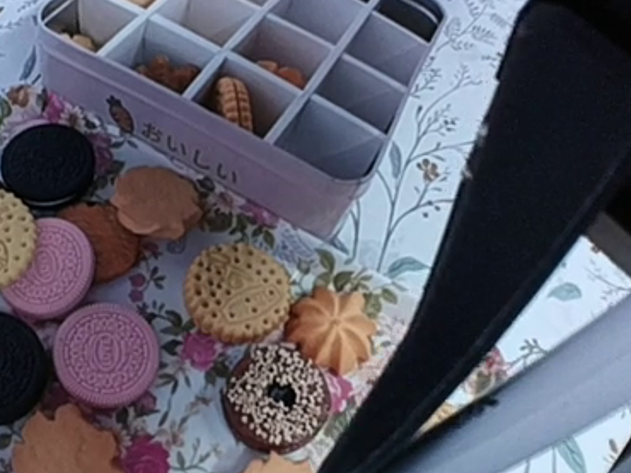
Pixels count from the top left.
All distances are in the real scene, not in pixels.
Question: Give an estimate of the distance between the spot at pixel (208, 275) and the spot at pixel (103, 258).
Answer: 4.7 cm

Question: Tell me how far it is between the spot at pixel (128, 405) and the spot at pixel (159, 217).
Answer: 8.2 cm

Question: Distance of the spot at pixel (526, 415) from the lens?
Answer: 6.8 cm

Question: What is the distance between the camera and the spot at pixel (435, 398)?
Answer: 7.9 cm

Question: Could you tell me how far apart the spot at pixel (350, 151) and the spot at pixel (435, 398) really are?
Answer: 20.6 cm

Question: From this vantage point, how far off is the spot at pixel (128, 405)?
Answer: 22.1 cm

